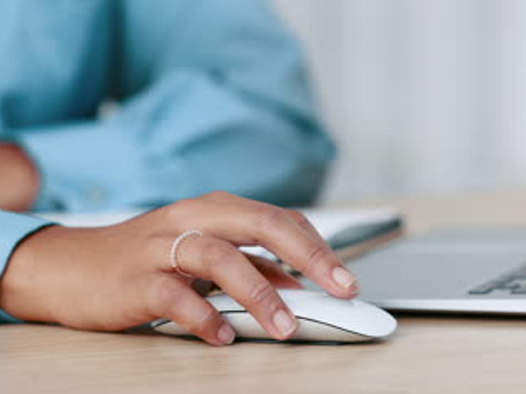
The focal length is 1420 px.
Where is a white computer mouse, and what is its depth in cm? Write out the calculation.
Position in the image: (308, 314)
Opposite edges: (154, 321), (394, 321)
Size in the image = 394 − 154 = 240 px
True size ≈ 11.0 cm
Distance from the camera = focal length × true size ÷ size in the image = 1420 × 11.0 ÷ 240 = 65.1 cm
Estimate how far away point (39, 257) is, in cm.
71.0
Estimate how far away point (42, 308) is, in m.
0.703
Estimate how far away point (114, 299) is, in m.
0.676
